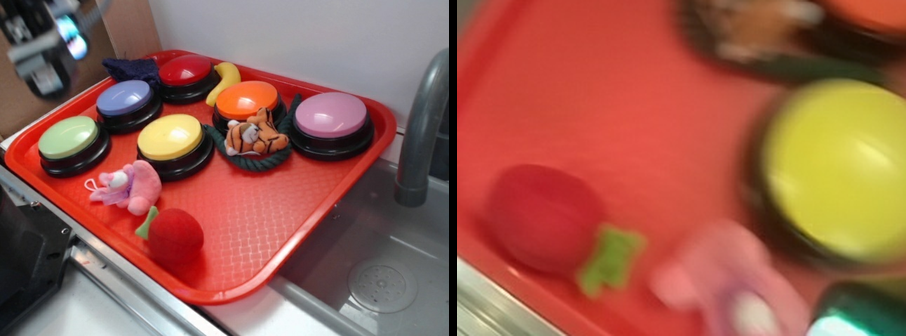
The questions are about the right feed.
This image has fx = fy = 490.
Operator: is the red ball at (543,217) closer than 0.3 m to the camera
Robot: yep
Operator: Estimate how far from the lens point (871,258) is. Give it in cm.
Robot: 20.6 cm
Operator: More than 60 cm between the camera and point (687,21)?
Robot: nope
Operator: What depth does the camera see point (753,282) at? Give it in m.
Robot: 0.200 m
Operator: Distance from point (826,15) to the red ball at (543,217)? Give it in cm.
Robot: 15.2 cm
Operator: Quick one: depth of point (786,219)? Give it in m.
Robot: 0.208 m
